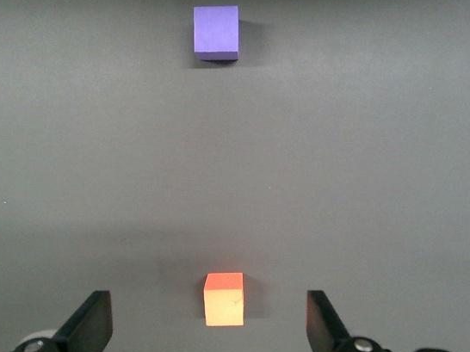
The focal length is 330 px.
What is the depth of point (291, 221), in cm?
55.9
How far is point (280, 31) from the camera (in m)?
0.510
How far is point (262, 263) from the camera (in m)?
0.575
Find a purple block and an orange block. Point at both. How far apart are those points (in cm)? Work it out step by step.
Purple block: pixel (215, 23), depth ≈ 46.3 cm
Orange block: pixel (223, 291), depth ≈ 53.1 cm
Offset in the image plane ≈ 39.6 cm
Depth offset = 53.1 - 46.3 = 6.8 cm
Total distance = √(offset in the image plane² + depth offset²) = √(39.6² + 6.8²) = 40.2 cm
